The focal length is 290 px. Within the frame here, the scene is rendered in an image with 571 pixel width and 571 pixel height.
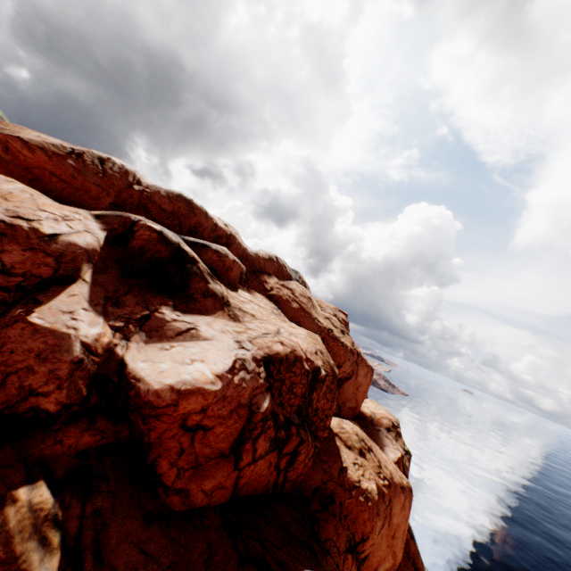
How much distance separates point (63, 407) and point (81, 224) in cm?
1168

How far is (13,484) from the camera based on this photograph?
948 centimetres

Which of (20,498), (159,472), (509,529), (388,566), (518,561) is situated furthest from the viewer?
(509,529)

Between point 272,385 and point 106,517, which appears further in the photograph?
point 272,385

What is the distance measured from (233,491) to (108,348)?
9.53m

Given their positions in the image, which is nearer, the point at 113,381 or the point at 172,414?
the point at 172,414

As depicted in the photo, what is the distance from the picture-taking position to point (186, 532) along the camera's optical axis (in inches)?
474

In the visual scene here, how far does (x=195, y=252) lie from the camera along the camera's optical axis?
23.5m

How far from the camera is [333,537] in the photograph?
1778cm

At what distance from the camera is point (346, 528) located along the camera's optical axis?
19.3 meters

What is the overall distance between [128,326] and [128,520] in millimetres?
8416

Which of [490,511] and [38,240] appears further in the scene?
[490,511]

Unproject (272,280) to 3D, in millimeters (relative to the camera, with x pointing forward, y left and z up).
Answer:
(32812, 1487, 564)

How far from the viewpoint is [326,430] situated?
822 inches

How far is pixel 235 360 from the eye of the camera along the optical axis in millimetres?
15953

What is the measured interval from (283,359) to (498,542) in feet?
208

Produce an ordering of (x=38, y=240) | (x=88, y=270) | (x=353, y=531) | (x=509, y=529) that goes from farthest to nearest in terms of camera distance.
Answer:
(x=509, y=529), (x=353, y=531), (x=88, y=270), (x=38, y=240)

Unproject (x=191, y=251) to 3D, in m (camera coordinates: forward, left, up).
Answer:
(22.47, 7.41, 2.70)

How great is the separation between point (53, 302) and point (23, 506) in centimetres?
808

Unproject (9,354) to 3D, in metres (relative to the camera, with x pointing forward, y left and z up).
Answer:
(11.48, 11.10, -2.78)

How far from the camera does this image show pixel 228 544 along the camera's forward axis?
12.3 metres

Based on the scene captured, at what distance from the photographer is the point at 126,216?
20.6m

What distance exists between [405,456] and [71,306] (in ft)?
136
